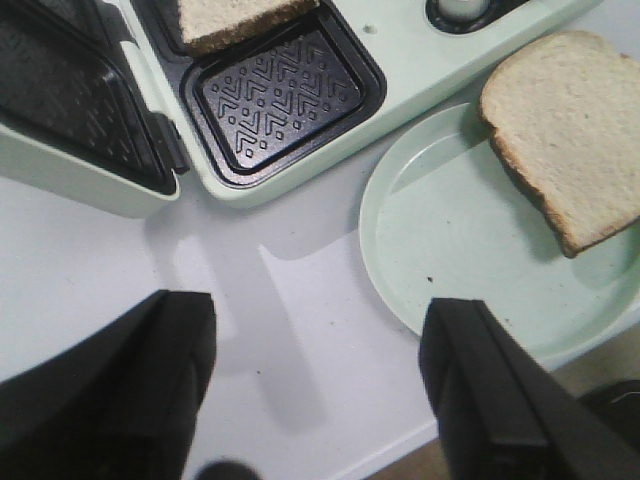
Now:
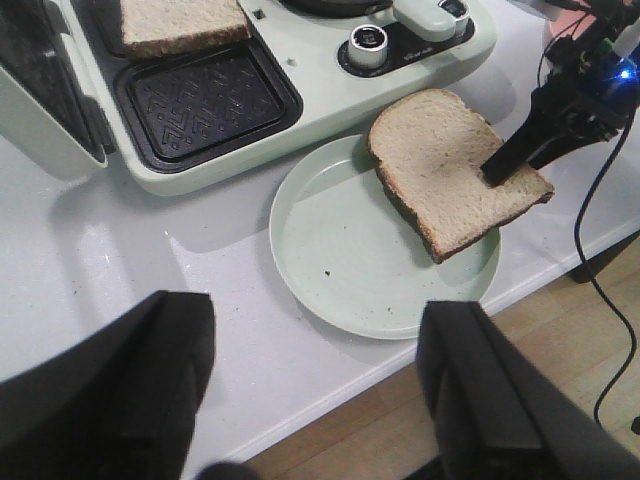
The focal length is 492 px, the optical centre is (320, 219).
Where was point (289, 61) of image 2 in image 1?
[366, 28]
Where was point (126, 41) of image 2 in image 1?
[185, 39]
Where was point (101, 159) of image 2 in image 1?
[171, 190]
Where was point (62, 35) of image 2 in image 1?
[122, 44]
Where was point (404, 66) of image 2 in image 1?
[515, 8]
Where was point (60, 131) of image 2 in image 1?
[117, 181]
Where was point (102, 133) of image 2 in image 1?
[173, 153]
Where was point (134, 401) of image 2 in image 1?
on the gripper
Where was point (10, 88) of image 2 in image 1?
[50, 156]
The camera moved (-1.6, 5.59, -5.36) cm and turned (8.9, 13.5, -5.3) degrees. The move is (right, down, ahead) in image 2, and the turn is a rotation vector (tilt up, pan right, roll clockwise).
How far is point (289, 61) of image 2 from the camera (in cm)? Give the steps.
Same point in image 1: (366, 28)
Lens distortion: small
Corrected for the turn = (366, 28) rotated by (-8.9, -13.5, 5.3) degrees = (263, 111)
Parallax in y = 111 - 61 = 50 px
Pixels from centre = 111 - 219 = -108 px
Depth = (focal length * move down - pixels from centre * move ahead) / parallax = (492 * 5.59 - (-108) * (-5.36)) / 50 = (2750.28 - 578.88) / 50 = 2171.4 / 50 = 43.4 cm
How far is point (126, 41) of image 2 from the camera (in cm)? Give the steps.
Same point in image 1: (185, 39)
Lens distortion: small
Corrected for the turn = (185, 39) rotated by (-8.9, -13.5, 5.3) degrees = (75, 92)
Parallax in x = 75 - 126 = -51 px
Pixels from centre = 75 - 320 = -245 px
Depth = (focal length * move right - pixels from centre * move ahead) / parallax = (492 * (-1.6) - (-245) * (-5.36)) / (-51) = (-787.2 - 1313.2) / (-51) = -2100.4 / (-51) = 41.2 cm
